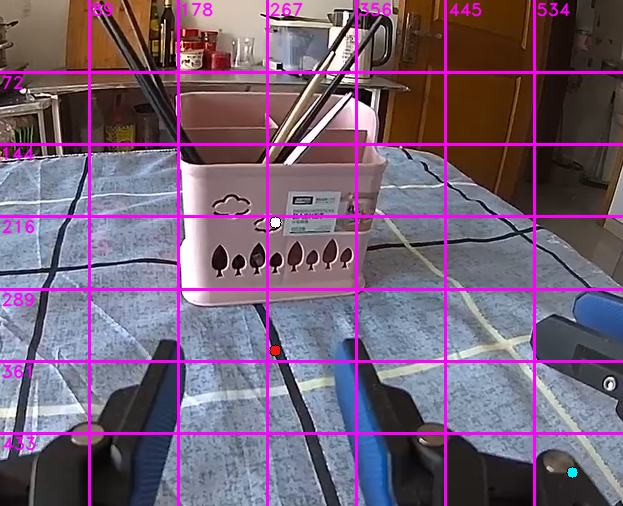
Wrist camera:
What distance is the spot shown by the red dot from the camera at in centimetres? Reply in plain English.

I'd estimate 28.3 centimeters.

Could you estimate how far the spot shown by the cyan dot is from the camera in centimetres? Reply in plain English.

Somewhere near 6.7 centimeters.

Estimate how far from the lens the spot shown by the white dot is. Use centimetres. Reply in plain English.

Approximately 30.6 centimeters.

